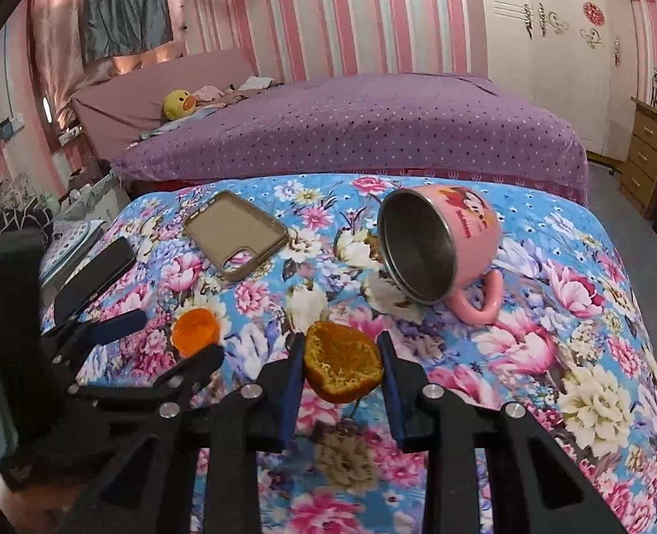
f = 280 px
Q: The floral tablecloth at pixel (542,354) to the pink steel-lined mug at pixel (438,250), how far?
Options: 22 cm | 10 cm
A: 10 cm
Q: Which one is more distant from the lens: the surface at (446,230) or the pink steel-lined mug at pixel (438,250)?
Options: the surface at (446,230) | the pink steel-lined mug at pixel (438,250)
A: the pink steel-lined mug at pixel (438,250)
Q: Need depth of the floral tablecloth at pixel (542,354) from the camera.
Options: 7 cm | 3 cm | 13 cm | 2 cm
A: 13 cm
